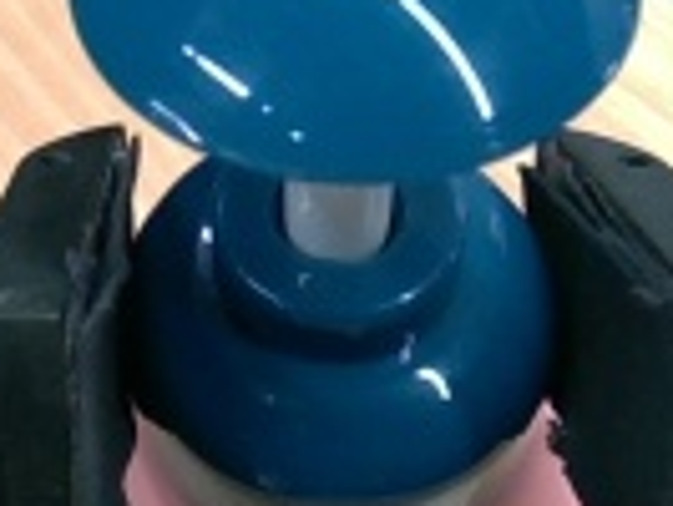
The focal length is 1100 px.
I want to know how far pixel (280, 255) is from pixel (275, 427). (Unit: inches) 0.5in
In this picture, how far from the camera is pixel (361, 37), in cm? 5.3cm
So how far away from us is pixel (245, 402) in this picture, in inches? 3.0in
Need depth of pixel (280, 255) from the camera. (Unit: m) 0.073m
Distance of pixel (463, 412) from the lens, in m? 0.078m
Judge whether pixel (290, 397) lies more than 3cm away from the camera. yes
